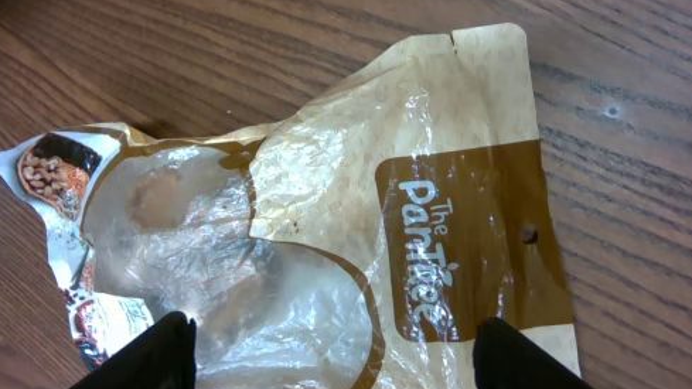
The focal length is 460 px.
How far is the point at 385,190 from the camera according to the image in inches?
6.12

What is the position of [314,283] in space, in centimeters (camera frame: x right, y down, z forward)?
(-1.1, 3.1, 16.5)

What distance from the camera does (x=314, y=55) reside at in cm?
19.3

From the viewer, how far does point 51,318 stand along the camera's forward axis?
258 mm

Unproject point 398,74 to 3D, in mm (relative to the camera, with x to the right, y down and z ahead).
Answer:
(19, -43, 161)

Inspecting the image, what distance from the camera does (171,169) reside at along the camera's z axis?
0.595 feet

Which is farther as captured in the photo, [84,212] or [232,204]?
[84,212]

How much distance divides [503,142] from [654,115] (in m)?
0.051

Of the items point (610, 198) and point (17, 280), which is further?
point (17, 280)

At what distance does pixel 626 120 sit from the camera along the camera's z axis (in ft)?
0.524

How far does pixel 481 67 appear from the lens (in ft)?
0.564

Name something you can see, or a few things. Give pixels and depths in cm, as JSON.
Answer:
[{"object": "pouch", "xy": [321, 201], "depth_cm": 16.1}]

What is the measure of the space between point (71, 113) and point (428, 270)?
20.1 centimetres

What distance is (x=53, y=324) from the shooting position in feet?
0.847

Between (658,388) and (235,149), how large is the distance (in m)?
0.178

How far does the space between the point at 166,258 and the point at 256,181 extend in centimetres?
5.2

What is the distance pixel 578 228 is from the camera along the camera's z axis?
169mm

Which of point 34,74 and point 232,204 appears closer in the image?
point 232,204
